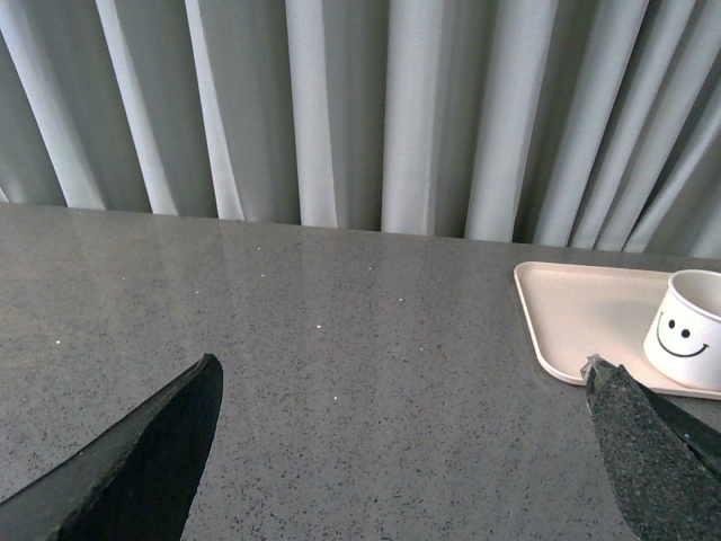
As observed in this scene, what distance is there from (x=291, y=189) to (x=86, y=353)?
1.269ft

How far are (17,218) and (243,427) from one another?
622 mm

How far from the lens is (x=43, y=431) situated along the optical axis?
1.204ft

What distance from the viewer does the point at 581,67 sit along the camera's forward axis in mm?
541

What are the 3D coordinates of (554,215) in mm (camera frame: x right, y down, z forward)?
(284, -89, 651)

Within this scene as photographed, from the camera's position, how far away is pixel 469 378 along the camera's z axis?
0.429 meters

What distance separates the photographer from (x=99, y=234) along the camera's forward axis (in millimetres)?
679

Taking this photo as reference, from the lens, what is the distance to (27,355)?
0.444m

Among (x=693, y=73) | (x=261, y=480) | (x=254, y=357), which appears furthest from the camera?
(x=693, y=73)

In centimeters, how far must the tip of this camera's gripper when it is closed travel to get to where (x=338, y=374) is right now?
33.5

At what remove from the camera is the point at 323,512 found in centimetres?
31.2

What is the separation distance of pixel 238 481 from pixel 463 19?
1.788 feet

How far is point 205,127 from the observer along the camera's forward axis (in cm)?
62.8

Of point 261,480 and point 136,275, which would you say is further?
point 136,275

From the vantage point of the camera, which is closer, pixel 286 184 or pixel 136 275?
pixel 136 275

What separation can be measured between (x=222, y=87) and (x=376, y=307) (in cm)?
35.2

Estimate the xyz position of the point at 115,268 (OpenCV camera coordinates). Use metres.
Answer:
(-0.325, -0.011, 0.594)

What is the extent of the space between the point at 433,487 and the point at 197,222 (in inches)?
21.91

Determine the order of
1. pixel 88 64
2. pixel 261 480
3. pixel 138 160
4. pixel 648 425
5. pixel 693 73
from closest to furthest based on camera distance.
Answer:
pixel 648 425
pixel 261 480
pixel 693 73
pixel 88 64
pixel 138 160

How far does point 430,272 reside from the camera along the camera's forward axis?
599 millimetres

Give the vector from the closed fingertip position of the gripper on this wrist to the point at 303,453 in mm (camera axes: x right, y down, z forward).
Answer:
(-53, 117, 250)

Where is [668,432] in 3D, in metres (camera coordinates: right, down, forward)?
(0.052, 0.026, 0.074)

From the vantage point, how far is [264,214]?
73.0cm

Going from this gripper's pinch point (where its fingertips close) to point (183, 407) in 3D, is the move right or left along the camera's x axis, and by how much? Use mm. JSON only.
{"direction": "left", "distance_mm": 41}

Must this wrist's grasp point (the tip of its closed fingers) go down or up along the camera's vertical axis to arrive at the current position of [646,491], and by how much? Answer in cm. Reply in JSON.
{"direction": "down", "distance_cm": 1.7}

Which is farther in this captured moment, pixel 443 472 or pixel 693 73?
pixel 693 73

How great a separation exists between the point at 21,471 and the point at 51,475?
0.361 meters
